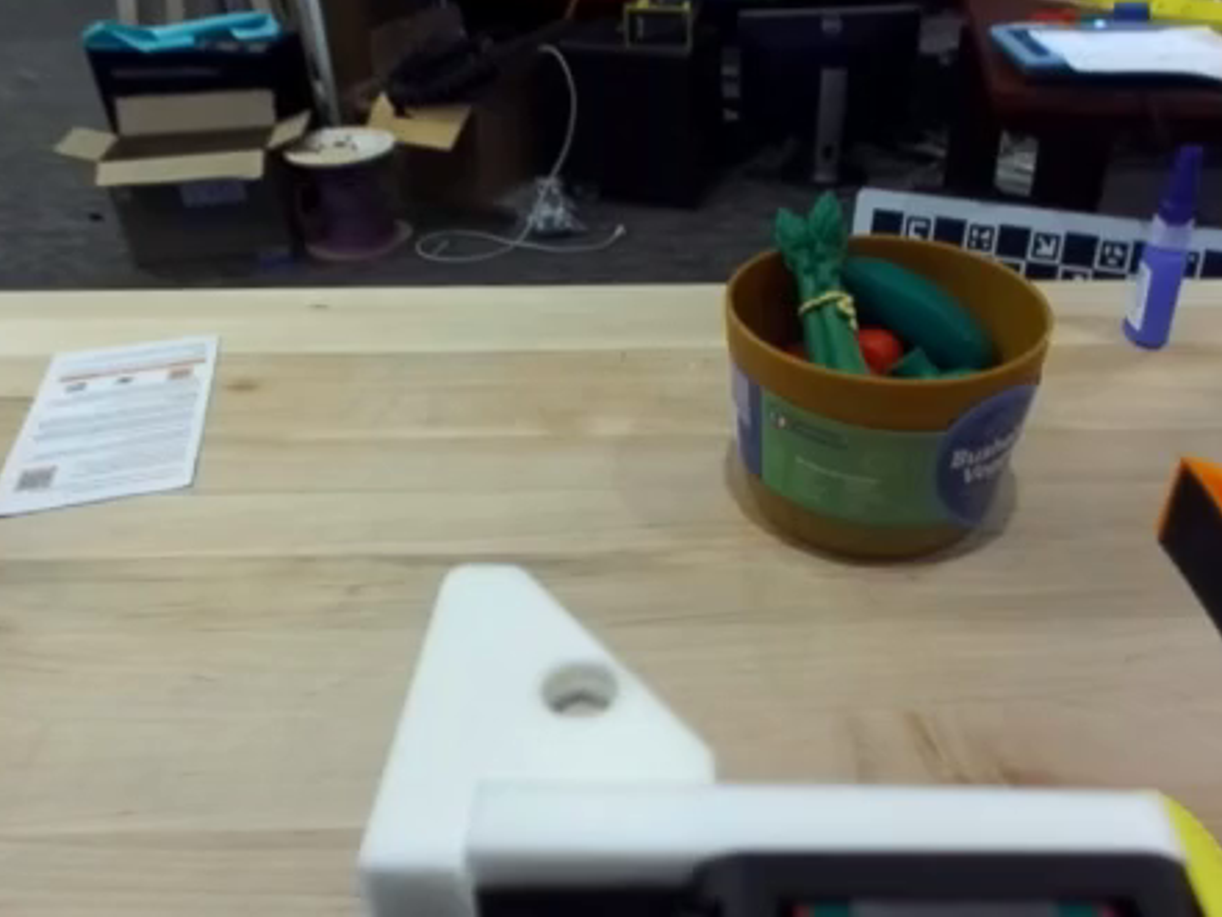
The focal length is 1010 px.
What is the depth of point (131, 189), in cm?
298.4
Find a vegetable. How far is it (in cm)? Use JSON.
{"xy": [910, 306], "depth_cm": 47.1}
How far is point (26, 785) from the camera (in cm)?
36.1
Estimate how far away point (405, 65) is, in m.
3.222
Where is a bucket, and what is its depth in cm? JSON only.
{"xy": [871, 450], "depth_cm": 39.9}
